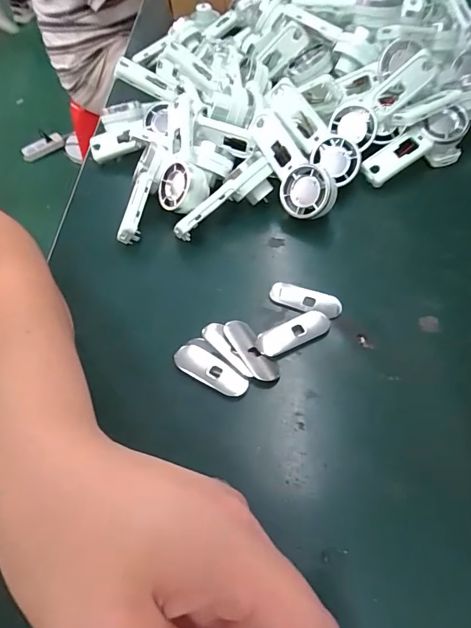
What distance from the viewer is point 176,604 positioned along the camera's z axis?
115mm

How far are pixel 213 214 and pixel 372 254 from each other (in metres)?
0.135

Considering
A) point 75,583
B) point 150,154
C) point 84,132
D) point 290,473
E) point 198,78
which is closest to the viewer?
point 75,583

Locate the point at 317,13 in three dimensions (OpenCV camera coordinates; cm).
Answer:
(7.3, -26.7, 35.9)

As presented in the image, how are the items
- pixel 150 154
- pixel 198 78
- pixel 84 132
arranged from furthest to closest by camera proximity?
pixel 84 132 > pixel 198 78 > pixel 150 154

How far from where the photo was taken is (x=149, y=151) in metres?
0.338

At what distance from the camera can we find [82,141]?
3.479ft

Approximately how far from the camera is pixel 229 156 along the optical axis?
34.1 centimetres

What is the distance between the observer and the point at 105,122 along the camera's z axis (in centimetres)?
38.7

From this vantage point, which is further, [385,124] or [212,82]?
[212,82]

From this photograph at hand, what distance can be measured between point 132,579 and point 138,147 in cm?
35.5

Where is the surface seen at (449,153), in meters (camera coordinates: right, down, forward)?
(0.180, -0.135, 0.339)

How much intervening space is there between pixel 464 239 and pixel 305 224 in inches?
4.61

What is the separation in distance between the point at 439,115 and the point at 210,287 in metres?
0.238

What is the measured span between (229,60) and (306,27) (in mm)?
73

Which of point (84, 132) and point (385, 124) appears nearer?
point (385, 124)

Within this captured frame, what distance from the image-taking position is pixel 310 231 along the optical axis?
0.325 meters

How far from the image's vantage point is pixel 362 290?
0.929ft

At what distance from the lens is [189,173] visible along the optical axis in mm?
316

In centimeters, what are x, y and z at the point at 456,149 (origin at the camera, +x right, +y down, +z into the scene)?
(18.5, -13.7, 33.7)

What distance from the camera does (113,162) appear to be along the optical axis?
39.0 centimetres

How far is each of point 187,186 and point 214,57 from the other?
0.677ft

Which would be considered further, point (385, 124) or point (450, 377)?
point (385, 124)
